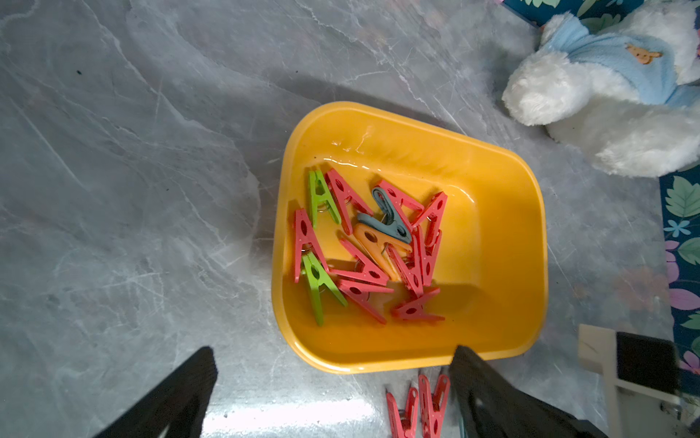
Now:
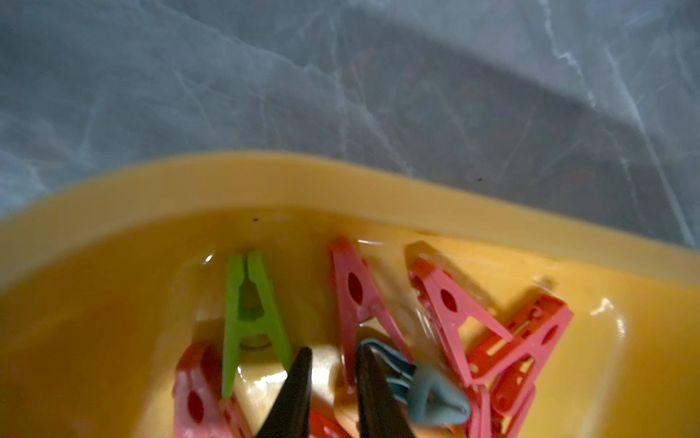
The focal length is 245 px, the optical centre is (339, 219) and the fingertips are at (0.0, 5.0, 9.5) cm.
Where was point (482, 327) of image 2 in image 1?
[412, 209]
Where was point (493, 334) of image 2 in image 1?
[417, 210]
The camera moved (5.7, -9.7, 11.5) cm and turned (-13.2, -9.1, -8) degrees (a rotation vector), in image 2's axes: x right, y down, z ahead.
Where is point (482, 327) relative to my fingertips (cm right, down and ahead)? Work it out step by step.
Same point in image 1: (412, 209)
Lens distortion: small
With the camera's turn undone = (412, 209) rotated by (13.2, 9.1, 8) degrees = (465, 163)
Shift in y = 163 - 327 = -164 px
Pixels from centre = 163 - 219 = -56 px
Depth = (focal length * move down - pixels from centre * move ahead) / shift = (245 * (-9.7) - (-56) * 11.5) / (-164) = (-2376.5 - (-644)) / (-164) = -1732.5 / (-164) = 10.6 cm
Right of the camera ≈ 6.2 cm
Down from the camera ≈ 4.4 cm
From the fingertips = (right, down, depth) - fingertips = (6.2, 4.4, 10.6) - (0.0, 5.0, 9.5) = (6.2, -0.6, 1.1) cm
Between the fingers? no
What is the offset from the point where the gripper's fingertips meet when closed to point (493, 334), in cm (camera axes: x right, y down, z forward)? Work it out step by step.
Same point in image 1: (417, 210)
Lens distortion: small
With the camera's turn undone = (417, 210) rotated by (13.2, 9.1, 8) degrees = (471, 165)
Shift in y = 165 - 334 = -169 px
Pixels from centre = 165 - 219 = -54 px
Depth = (focal length * move down - pixels from centre * move ahead) / shift = (245 * (-9.7) - (-54) * 11.5) / (-169) = (-2376.5 - (-621)) / (-169) = -1755.5 / (-169) = 10.4 cm
Right of the camera ≈ 6.6 cm
Down from the camera ≈ 4.6 cm
From the fingertips = (right, down, depth) - fingertips = (6.6, 4.6, 10.4) - (0.0, 5.0, 9.5) = (6.6, -0.4, 0.9) cm
Between the fingers? no
